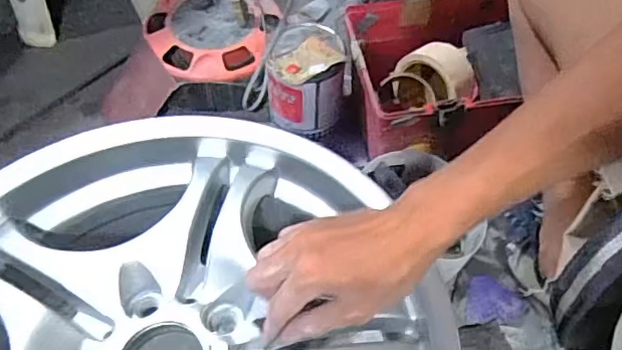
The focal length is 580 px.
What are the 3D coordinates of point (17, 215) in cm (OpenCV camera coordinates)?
(-26.7, 3.7, 54.6)

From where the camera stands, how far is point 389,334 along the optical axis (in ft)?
1.62

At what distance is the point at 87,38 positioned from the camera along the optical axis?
90.7 cm

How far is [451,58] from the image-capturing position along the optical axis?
740 millimetres

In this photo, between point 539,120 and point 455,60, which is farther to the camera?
point 455,60

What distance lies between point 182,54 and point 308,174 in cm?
32.7

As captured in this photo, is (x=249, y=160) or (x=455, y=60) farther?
(x=455, y=60)

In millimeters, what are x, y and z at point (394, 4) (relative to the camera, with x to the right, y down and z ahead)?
(112, -224, 753)

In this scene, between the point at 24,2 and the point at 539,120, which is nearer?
the point at 539,120

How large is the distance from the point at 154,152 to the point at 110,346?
0.19 metres

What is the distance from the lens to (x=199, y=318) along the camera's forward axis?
485 mm

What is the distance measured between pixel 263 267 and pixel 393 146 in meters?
0.33

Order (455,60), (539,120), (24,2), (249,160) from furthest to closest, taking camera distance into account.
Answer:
(24,2) → (455,60) → (249,160) → (539,120)

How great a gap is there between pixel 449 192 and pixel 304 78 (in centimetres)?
35.5

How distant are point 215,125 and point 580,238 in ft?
1.26

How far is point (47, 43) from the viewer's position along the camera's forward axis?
2.938ft

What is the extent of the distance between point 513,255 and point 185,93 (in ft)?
1.54

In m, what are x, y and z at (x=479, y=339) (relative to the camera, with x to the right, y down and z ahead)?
(0.197, 0.191, 0.656)

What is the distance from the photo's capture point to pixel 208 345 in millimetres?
471

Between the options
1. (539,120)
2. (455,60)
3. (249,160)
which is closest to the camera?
(539,120)

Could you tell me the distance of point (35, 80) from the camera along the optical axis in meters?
0.88

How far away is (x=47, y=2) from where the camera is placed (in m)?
0.86

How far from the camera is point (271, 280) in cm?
42.7
